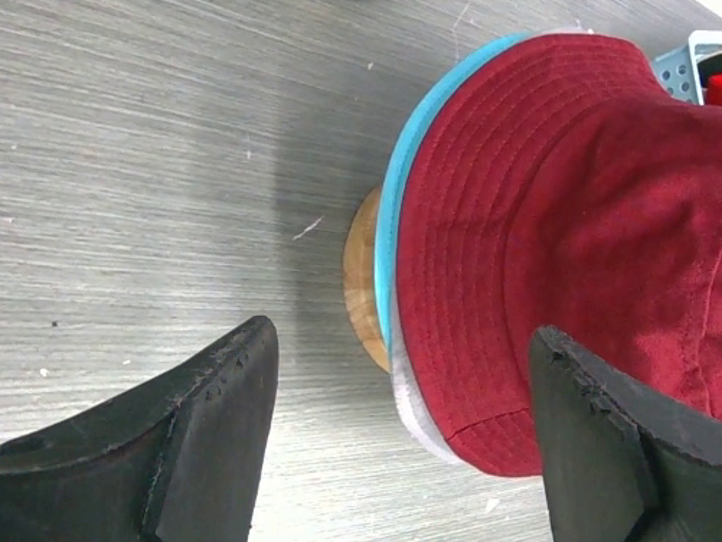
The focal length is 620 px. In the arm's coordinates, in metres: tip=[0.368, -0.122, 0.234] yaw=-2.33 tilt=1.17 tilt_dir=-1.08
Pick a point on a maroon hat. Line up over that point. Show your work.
Maroon hat: at (634, 214)
Going straight down, the gripper lands at: (149, 358)
Gap right in the image ≈ 0.112 m
Gap up in the image ≈ 0.049 m
Image right, in the arm's axes = (cos(yaw), sin(yaw)) = (cos(-2.33), sin(-2.33)) = (-0.688, -0.725)
Image up, in the arm's axes = (-sin(yaw), cos(yaw)) = (0.725, -0.688)
Move = gap right × image right + gap up × image up = 0.112 × (-0.688, -0.725) + 0.049 × (0.725, -0.688) = (-0.042, -0.115) m
Target = tip + move = (0.368, -0.122) + (-0.042, -0.115) = (0.326, -0.237) m
Distance to move = √((-0.042)² + (-0.115)²) = 0.122 m
Lined up before the move (within 0.02 m)? 0.122 ≥ 0.02, so no
